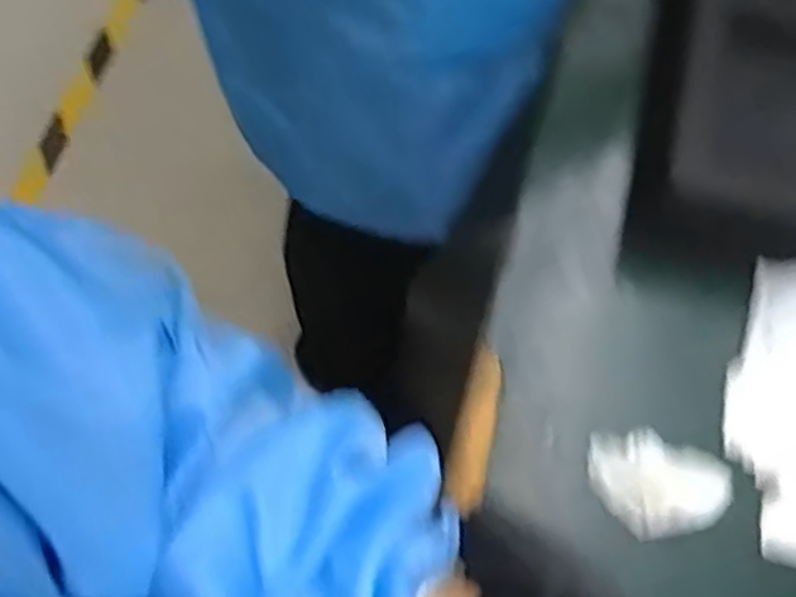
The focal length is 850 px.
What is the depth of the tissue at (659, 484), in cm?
41.6
